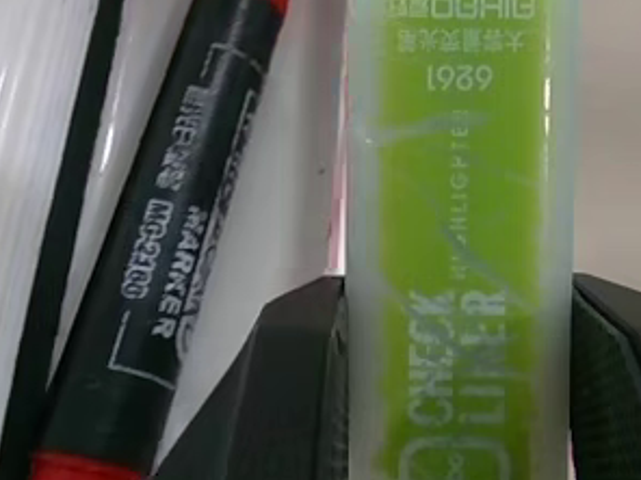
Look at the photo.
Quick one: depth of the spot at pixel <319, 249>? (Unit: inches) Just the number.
6.4
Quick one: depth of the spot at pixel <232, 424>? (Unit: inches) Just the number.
2.7
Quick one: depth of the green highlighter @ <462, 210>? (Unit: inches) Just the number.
3.4
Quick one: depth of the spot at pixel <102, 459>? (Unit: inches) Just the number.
5.1
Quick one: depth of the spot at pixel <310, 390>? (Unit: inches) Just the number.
2.8
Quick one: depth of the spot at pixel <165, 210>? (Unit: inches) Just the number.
5.7
